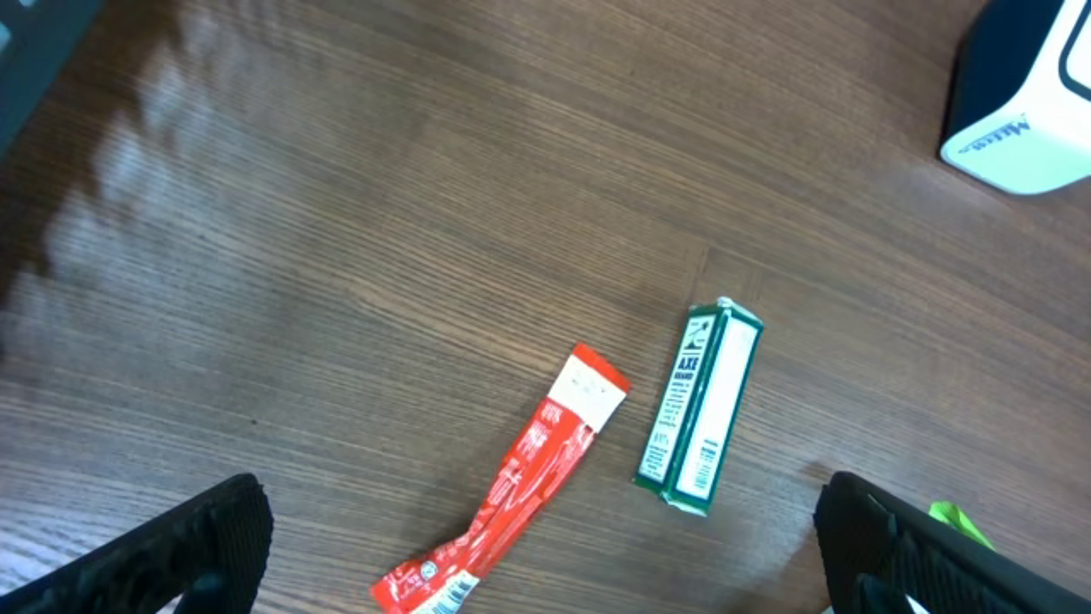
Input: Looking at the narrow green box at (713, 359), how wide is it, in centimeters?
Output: roughly 3.5 centimeters
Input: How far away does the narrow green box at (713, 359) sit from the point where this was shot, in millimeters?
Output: roughly 262 millimeters
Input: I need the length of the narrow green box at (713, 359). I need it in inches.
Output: roughly 3.9 inches
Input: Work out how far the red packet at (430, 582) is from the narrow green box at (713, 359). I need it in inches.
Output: roughly 6.4 inches
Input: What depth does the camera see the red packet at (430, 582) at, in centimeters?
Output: roughly 23.8 centimeters
